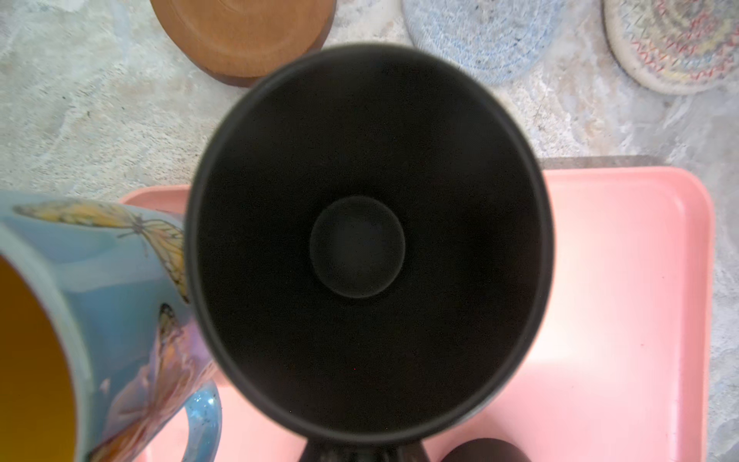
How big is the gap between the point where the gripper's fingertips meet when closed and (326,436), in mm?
38

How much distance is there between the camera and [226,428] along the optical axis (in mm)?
174

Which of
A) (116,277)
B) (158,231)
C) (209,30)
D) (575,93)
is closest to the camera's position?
(116,277)

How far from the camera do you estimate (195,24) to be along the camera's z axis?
0.497 ft

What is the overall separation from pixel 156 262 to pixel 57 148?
0.526 feet

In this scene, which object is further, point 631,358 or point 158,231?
point 631,358

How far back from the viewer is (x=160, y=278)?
0.079m

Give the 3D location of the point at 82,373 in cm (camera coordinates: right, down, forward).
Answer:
(-5.6, 2.4, 5.2)

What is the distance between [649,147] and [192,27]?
30.2 cm

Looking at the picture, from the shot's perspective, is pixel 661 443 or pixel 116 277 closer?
pixel 116 277

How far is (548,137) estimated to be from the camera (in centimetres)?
17.3

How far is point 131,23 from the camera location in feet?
0.522

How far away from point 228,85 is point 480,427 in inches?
10.70

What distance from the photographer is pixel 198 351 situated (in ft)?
0.299

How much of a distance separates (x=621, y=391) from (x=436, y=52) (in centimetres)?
25.1

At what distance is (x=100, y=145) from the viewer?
162mm

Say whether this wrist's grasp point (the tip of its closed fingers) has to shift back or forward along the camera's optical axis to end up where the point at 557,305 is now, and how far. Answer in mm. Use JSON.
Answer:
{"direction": "forward", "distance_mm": 83}

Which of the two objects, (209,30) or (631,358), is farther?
(631,358)

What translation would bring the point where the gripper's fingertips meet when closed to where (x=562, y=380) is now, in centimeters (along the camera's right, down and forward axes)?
(14.5, 3.7, 8.7)

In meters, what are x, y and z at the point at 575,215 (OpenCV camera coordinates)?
(0.147, -0.019, 0.174)

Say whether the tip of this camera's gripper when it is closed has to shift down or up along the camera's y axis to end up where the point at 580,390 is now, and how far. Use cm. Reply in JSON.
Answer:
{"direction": "down", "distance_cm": 4.4}

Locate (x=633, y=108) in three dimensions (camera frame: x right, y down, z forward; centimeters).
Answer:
(18.6, -8.7, 17.5)

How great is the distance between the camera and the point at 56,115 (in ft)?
0.525

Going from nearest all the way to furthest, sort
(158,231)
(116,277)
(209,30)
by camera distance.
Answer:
(116,277) < (158,231) < (209,30)

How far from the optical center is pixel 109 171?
0.536ft

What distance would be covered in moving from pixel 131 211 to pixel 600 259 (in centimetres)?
26.1
